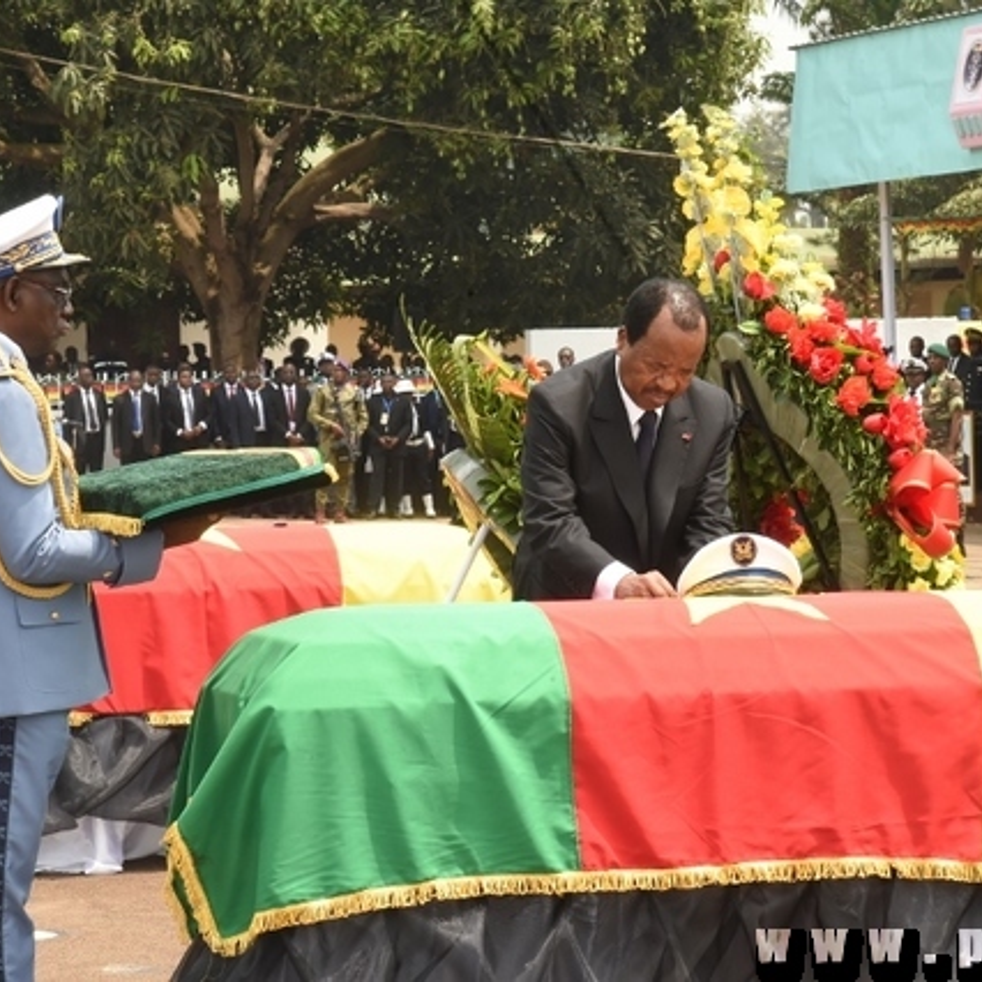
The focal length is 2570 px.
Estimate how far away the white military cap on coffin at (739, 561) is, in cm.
606.6
